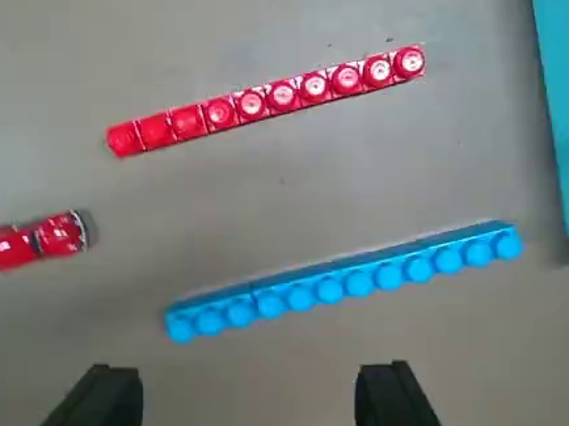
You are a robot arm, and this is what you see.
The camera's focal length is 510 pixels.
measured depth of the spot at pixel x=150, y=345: 58 centimetres
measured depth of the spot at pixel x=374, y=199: 55 centimetres
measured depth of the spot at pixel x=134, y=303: 57 centimetres
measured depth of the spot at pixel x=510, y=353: 60 centimetres
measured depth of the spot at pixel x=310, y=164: 54 centimetres
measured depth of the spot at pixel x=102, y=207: 54 centimetres
